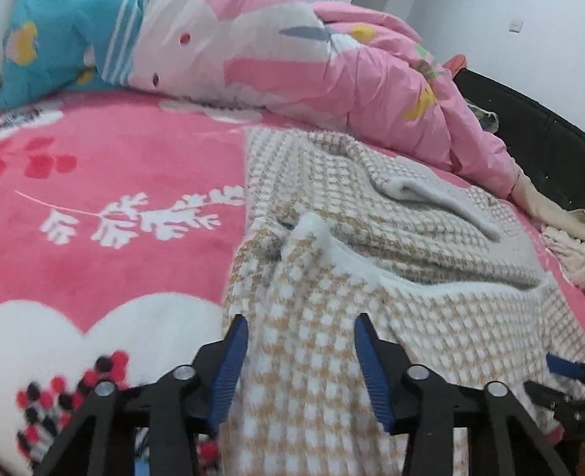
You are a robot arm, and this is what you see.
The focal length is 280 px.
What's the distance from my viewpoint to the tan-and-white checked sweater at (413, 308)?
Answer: around 175 mm
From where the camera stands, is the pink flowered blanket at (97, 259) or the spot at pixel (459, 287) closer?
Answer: the pink flowered blanket at (97, 259)
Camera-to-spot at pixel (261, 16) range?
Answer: around 351 mm
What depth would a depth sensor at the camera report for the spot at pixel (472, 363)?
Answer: around 148 mm
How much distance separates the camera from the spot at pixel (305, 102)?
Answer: around 459 mm
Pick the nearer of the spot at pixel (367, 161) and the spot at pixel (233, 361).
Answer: the spot at pixel (233, 361)
